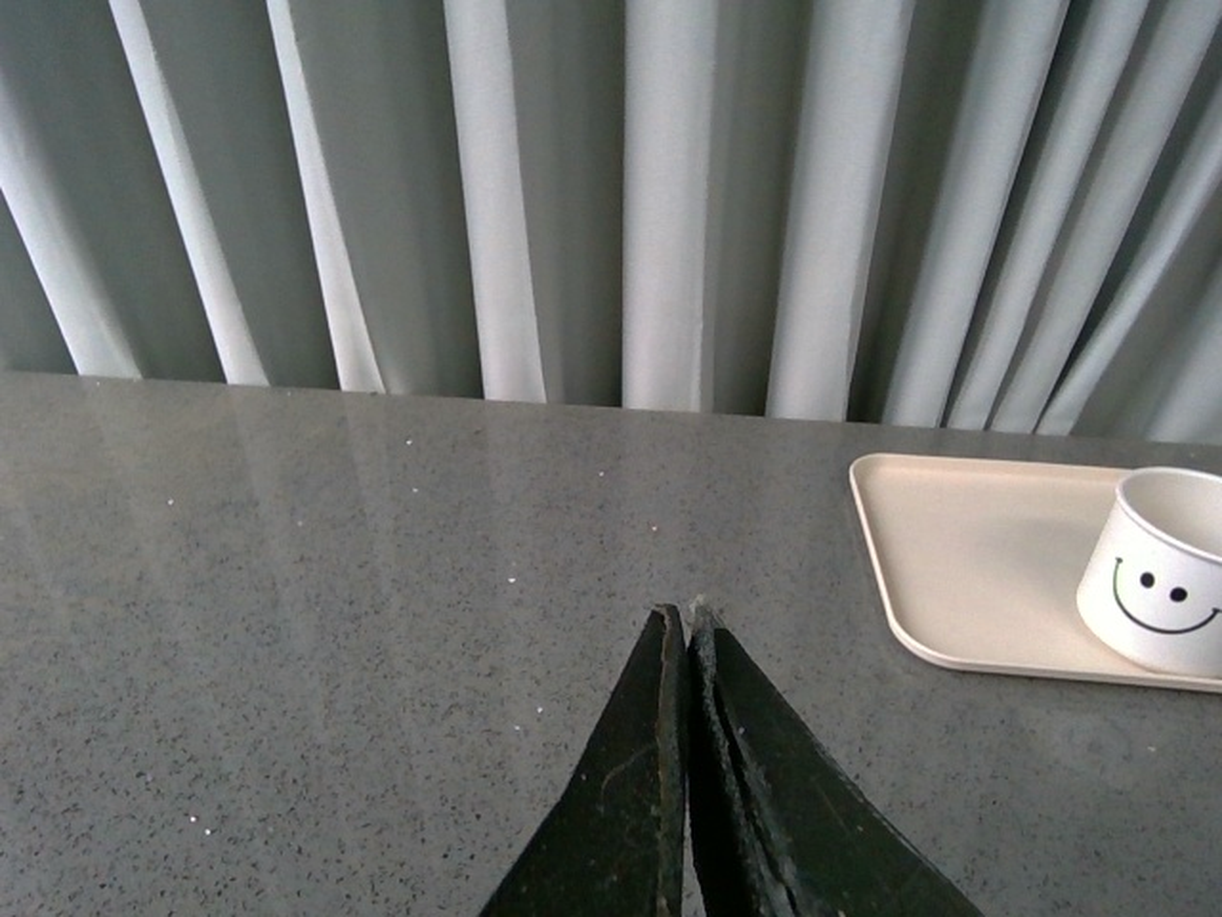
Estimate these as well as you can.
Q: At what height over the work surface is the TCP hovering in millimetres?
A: 236 mm.
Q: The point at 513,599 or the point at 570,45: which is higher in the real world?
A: The point at 570,45.
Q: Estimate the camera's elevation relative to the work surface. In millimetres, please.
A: 306 mm.
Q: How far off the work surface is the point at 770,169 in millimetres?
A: 209 mm.
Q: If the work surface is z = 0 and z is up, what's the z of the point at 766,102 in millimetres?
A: 257 mm.
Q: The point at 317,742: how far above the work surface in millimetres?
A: 0 mm.
